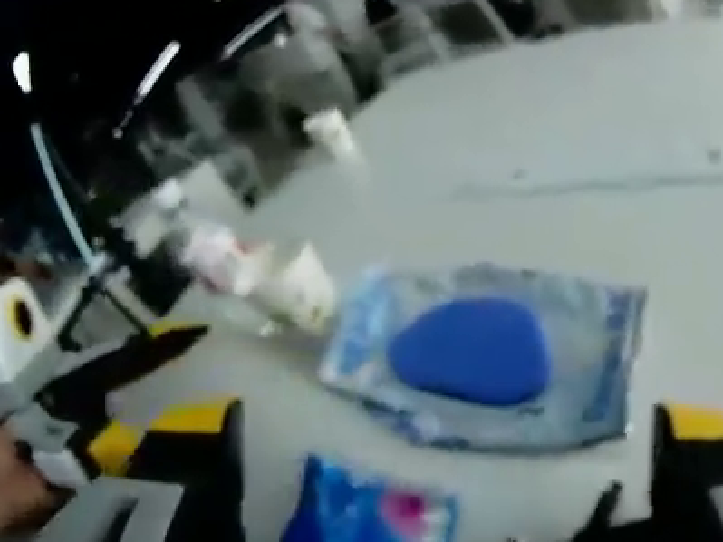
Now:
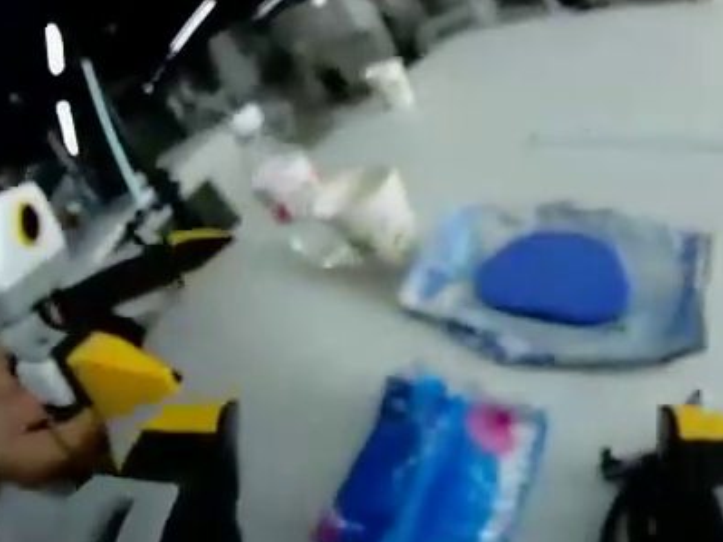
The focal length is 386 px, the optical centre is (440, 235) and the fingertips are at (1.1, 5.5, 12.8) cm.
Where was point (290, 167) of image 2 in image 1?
[215, 237]
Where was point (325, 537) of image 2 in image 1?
out of view
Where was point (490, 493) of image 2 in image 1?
out of view
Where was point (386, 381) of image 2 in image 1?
[308, 460]
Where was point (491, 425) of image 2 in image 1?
[403, 510]
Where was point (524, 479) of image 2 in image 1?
out of view
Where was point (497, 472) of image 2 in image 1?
out of view
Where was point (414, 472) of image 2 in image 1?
out of view
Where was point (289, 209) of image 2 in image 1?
[214, 281]
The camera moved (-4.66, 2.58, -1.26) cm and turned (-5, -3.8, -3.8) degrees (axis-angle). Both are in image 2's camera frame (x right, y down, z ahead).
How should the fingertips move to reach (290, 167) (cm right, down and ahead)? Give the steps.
Match in image 1: (215, 237)
Lens distortion: too large to triangulate
Depth by eye ≈ 32.2 cm
Right of the camera ≈ -13.4 cm
Down from the camera ≈ -6.1 cm
Offset = (right, down, depth) − fingertips = (-13.4, -6.1, 32.2) − (1.1, 5.5, 12.8) = (-14.5, -11.6, 19.4) cm
Between the fingers? no
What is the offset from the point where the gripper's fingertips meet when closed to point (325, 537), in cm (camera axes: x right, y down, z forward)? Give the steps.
Match in image 1: out of view, so can't triangulate
Depth by eye ≈ 16.0 cm
Right of the camera ≈ -6.5 cm
Down from the camera ≈ 16.9 cm
Offset = (right, down, depth) − fingertips = (-6.5, 16.9, 16.0) − (1.1, 5.5, 12.8) = (-7.6, 11.4, 3.2) cm
Between the fingers? no
